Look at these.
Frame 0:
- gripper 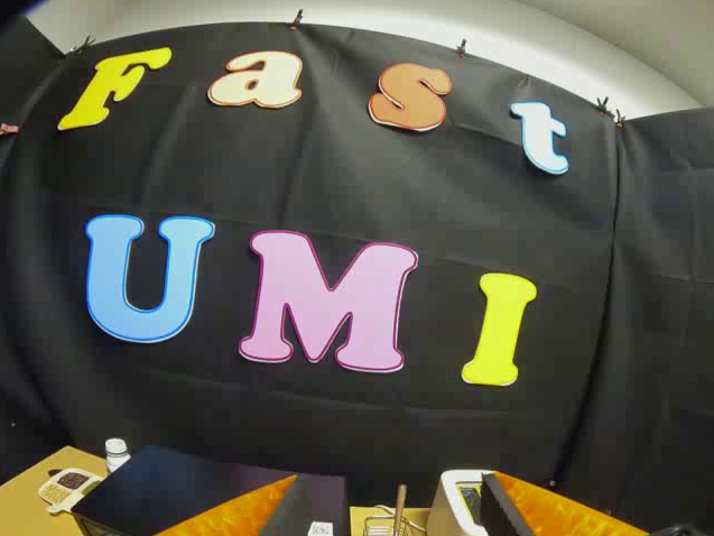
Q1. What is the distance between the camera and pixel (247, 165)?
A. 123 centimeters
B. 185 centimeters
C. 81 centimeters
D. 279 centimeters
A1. C.

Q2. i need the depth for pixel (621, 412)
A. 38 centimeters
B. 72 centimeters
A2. B.

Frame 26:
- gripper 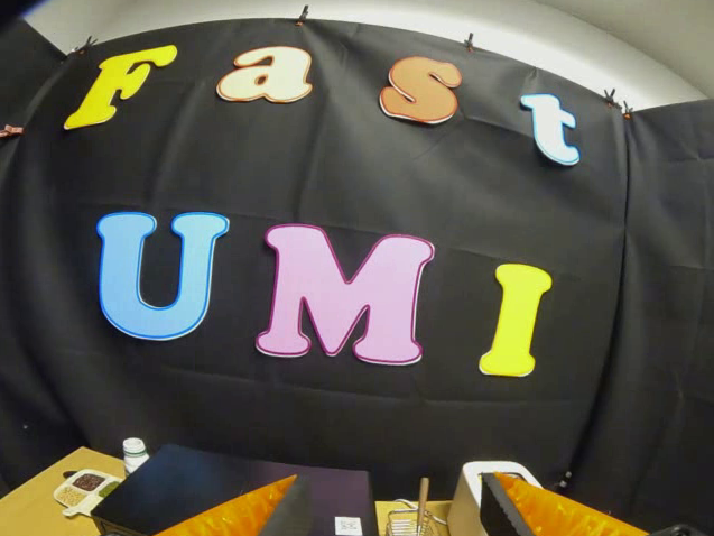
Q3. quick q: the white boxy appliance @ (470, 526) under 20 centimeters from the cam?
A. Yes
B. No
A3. B.

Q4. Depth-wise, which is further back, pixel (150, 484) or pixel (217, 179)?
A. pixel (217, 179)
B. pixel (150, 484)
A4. A.

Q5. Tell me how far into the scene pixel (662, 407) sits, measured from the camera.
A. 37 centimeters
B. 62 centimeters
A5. B.

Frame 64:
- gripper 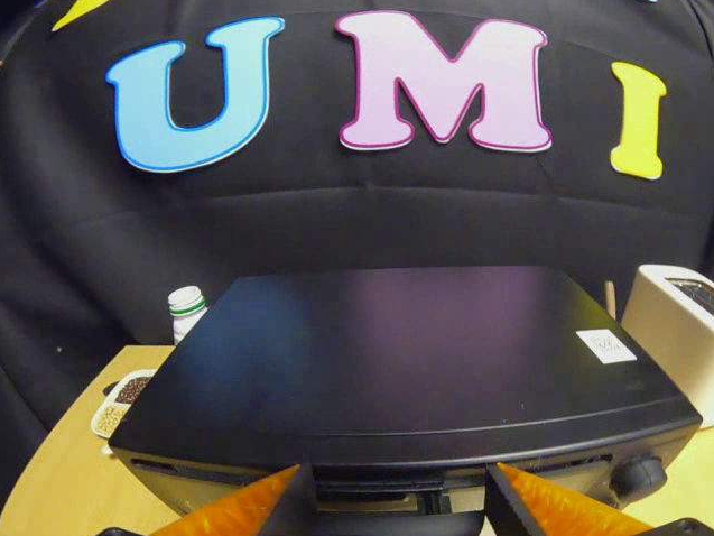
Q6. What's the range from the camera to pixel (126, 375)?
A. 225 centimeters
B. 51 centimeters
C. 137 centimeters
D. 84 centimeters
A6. B.

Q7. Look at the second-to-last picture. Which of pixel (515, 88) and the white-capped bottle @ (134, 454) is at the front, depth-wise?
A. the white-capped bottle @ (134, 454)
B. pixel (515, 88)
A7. A.

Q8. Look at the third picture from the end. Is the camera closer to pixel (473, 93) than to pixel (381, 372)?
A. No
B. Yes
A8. A.

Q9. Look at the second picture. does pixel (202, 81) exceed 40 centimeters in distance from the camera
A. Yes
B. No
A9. A.

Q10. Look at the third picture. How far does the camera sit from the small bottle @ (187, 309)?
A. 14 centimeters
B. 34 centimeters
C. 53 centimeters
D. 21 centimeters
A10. B.

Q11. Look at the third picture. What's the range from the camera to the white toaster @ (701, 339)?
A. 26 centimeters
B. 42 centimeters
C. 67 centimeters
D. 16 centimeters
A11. A.

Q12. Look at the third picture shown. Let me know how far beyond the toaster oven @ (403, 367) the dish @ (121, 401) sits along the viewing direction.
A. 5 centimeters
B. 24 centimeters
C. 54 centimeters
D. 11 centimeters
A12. B.

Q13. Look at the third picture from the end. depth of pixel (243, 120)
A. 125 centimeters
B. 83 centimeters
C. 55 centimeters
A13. B.

